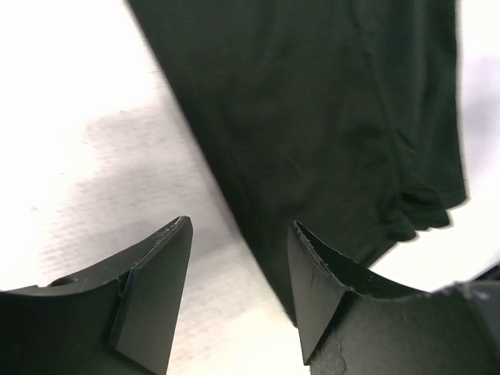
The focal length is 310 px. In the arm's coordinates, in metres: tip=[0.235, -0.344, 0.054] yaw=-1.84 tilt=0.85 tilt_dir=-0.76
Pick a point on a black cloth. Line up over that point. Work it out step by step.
Black cloth: pixel (312, 117)
Where the gripper would land: (212, 212)
Error right in the picture ≈ 0.066 m
Error up in the picture ≈ 0.057 m
Picture right, in the arm's axes = (cos(yaw), sin(yaw)) = (cos(-1.84), sin(-1.84)) = (-0.266, -0.964)
Picture up, in the arm's axes = (-sin(yaw), cos(yaw)) = (0.964, -0.266)
Move = error right * picture right + error up * picture up = 0.066 * (-0.266, -0.964) + 0.057 * (0.964, -0.266) = (0.037, -0.079) m
Target = tip + move = (0.235, -0.344) + (0.037, -0.079) = (0.272, -0.423) m
Distance to move = sqrt(0.037^2 + (-0.079)^2) = 0.087 m
Lined up before the move (within 0.02 m)? 0.087 >= 0.02, so no
